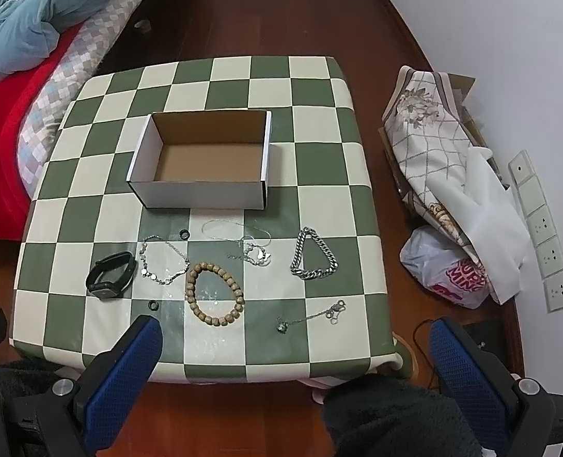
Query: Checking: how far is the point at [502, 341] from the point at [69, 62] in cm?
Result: They're about 143.5 centimetres apart.
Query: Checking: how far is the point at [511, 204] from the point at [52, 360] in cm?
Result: They're about 99.7 centimetres apart.
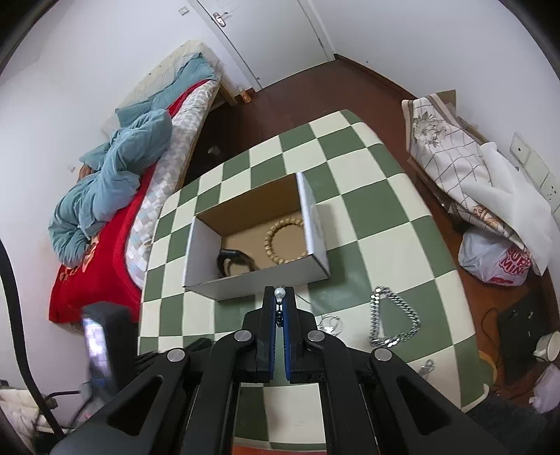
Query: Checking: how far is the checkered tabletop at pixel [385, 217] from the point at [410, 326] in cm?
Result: They're about 14.3 centimetres apart.
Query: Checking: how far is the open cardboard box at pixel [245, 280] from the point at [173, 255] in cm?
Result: They're about 26.0 centimetres apart.
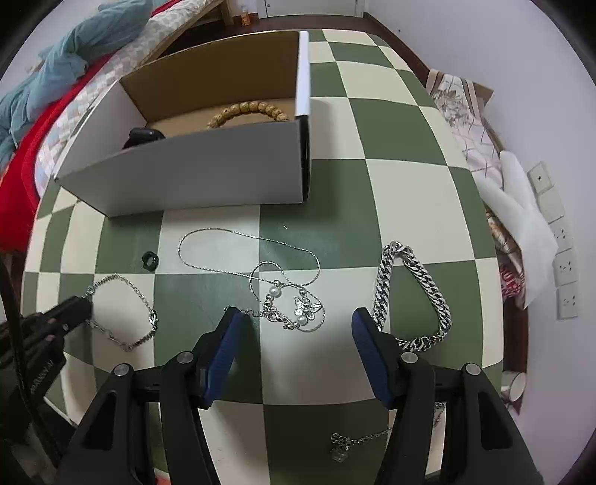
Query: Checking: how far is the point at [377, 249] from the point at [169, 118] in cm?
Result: They're about 23.5 centimetres apart.
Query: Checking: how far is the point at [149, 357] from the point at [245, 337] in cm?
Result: They're about 7.5 centimetres apart.
